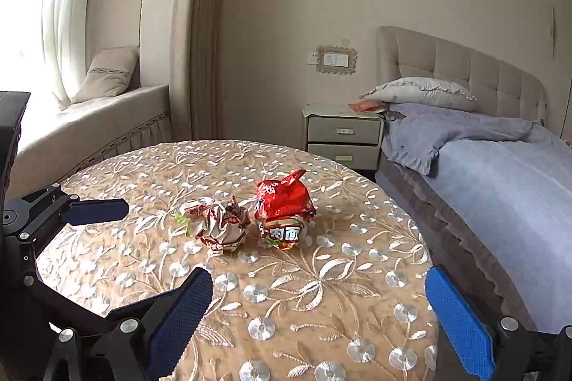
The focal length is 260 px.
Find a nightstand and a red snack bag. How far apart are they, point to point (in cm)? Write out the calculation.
Nightstand: at (344, 135), depth ≈ 153.4 cm
Red snack bag: at (284, 209), depth ≈ 31.1 cm
Offset across the image ≈ 42.7 cm
Depth offset = 153.4 - 31.1 = 122.3 cm
Total distance = √(offset across the image² + depth offset²) = √(42.7² + 122.3²) = 129.5 cm
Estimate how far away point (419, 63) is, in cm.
157.1
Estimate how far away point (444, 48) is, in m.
1.554
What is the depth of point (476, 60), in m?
1.606
